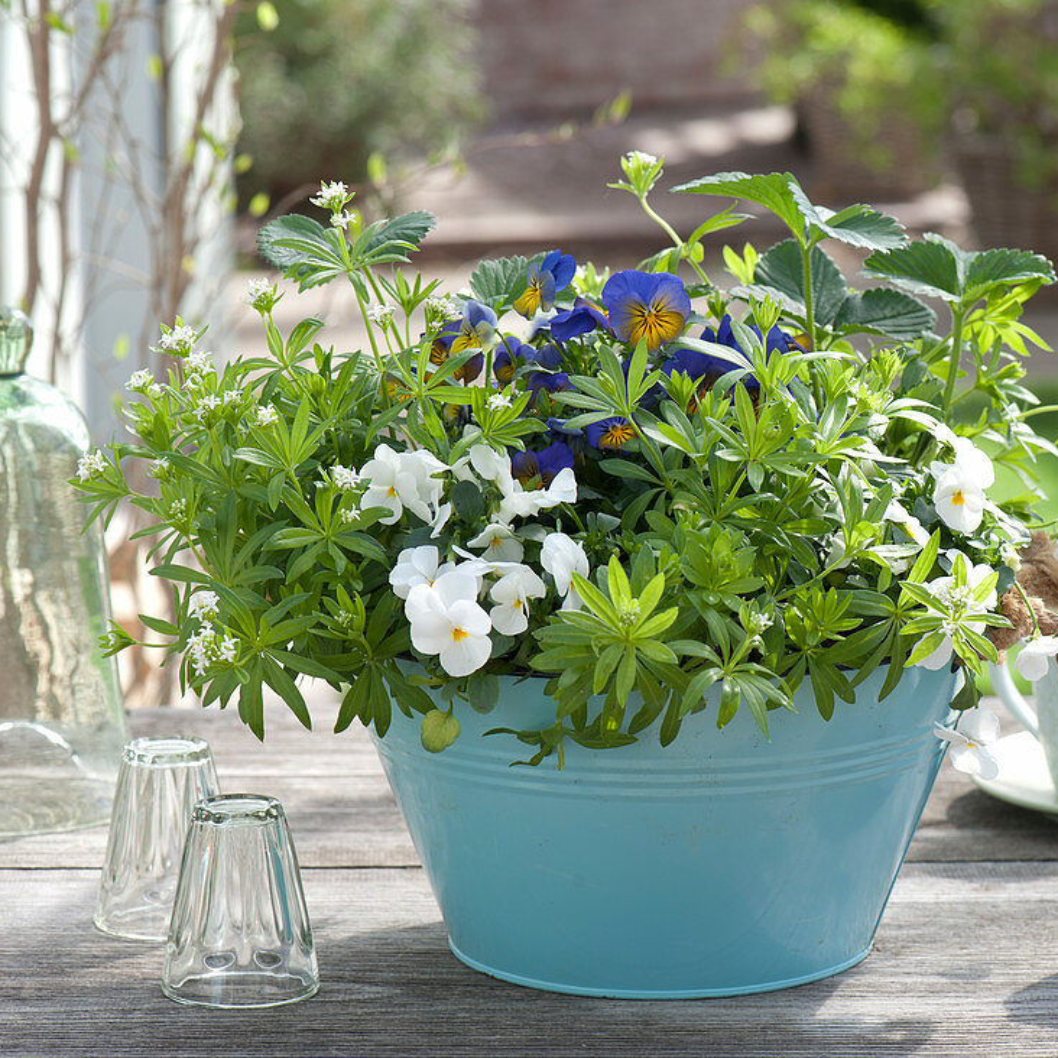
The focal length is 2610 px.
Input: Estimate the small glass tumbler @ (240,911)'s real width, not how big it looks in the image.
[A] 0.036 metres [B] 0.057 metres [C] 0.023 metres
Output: [B] 0.057 metres
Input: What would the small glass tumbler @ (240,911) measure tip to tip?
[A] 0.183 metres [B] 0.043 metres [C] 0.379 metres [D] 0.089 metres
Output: [D] 0.089 metres
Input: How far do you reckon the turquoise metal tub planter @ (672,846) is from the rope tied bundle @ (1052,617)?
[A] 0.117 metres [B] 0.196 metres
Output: [B] 0.196 metres
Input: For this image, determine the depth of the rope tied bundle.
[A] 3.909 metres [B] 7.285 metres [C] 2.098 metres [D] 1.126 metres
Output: [D] 1.126 metres
